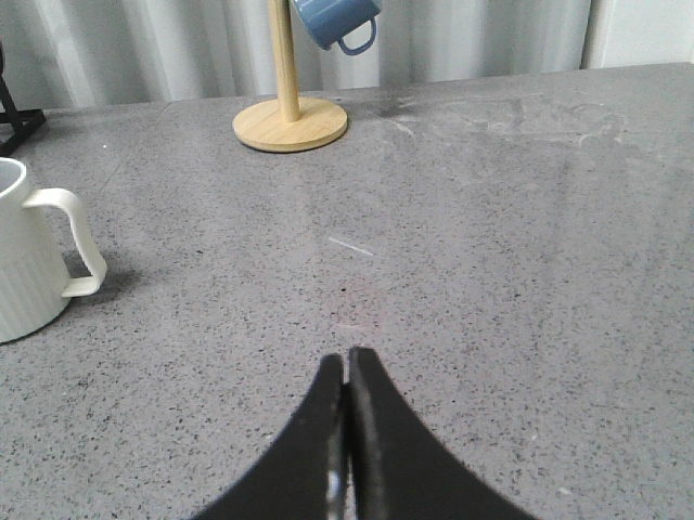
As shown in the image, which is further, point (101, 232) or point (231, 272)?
point (101, 232)

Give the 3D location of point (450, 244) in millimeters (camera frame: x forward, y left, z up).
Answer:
(401, -80, 2)

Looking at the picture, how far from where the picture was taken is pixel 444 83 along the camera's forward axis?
68.9 cm

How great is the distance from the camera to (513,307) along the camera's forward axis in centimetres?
34.1

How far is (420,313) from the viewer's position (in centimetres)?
34.1

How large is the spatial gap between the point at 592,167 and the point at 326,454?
476mm

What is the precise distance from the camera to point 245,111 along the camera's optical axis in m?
0.620

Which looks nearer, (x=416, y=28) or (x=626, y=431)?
(x=626, y=431)

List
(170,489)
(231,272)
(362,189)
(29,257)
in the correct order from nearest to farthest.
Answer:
(170,489), (29,257), (231,272), (362,189)

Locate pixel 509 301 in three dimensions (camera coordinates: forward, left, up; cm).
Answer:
(34.5, -10.6, -3.5)

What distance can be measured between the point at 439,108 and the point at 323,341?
0.387 metres

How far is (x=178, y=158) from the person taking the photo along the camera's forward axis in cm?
56.0

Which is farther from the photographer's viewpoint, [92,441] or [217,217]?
[217,217]

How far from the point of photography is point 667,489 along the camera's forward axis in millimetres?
238

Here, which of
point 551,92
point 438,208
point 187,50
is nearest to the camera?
point 438,208

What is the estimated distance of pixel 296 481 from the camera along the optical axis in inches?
2.69

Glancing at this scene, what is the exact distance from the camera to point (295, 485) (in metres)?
0.067

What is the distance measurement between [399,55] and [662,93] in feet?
1.040

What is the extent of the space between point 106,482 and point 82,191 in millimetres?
334

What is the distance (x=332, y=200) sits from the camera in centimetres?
46.6

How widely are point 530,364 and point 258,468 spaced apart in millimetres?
260

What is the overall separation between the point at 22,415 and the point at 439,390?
23.0 cm

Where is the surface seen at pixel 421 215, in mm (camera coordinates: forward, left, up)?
(438, -64, 27)
